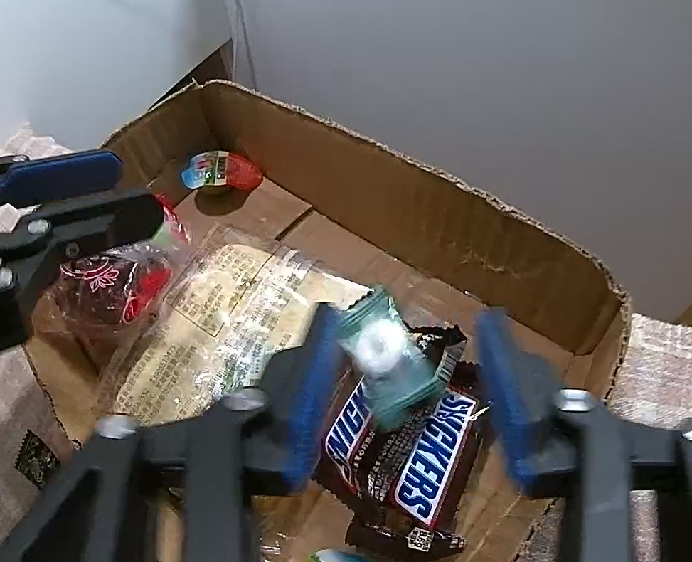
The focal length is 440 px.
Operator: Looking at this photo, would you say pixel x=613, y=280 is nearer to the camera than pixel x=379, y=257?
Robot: Yes.
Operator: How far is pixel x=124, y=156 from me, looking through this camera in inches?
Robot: 9.0
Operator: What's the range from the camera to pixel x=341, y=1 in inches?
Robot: 21.1
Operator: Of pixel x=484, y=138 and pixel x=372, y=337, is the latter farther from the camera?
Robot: No.
